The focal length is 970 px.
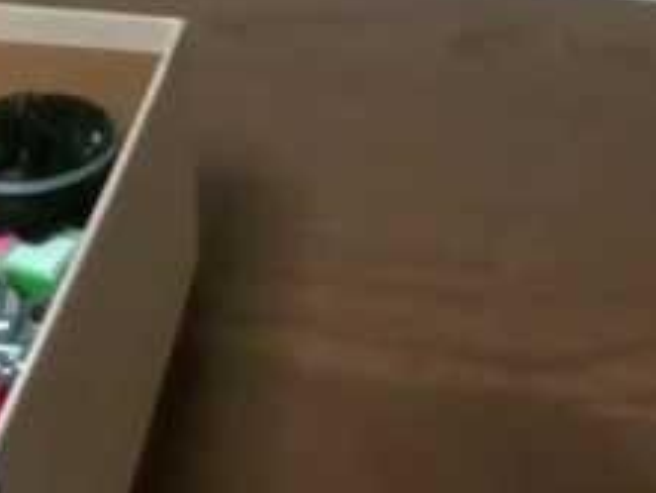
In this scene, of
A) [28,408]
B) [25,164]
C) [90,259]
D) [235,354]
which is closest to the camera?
[28,408]

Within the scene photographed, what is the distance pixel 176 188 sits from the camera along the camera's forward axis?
1.050 ft

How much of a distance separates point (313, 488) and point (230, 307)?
0.08 metres

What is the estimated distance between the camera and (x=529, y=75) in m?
0.49

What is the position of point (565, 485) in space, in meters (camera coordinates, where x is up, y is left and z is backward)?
(-0.073, -0.074, -0.300)

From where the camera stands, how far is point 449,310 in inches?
14.10

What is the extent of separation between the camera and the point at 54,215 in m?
0.28

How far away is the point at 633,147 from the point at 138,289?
26.6cm

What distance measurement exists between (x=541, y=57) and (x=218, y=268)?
0.23 meters

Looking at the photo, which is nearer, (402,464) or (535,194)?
(402,464)

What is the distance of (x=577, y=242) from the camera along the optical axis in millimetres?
390

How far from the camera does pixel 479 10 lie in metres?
0.55

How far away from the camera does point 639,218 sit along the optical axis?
0.40 m

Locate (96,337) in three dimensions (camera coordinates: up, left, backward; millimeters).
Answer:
(-21, 55, -245)

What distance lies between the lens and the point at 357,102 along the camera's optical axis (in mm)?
470

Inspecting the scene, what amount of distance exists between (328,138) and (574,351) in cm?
15.9

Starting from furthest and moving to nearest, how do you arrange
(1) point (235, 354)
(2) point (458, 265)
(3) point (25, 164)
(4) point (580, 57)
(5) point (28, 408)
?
(4) point (580, 57) → (2) point (458, 265) → (1) point (235, 354) → (3) point (25, 164) → (5) point (28, 408)

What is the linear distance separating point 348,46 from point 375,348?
0.22 meters

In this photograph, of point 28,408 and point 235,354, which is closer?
point 28,408

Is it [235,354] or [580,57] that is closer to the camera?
[235,354]

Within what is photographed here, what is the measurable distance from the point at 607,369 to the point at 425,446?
0.242ft

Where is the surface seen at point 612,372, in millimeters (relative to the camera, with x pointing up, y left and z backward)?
(-44, -100, -336)

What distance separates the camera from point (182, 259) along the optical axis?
0.34 m
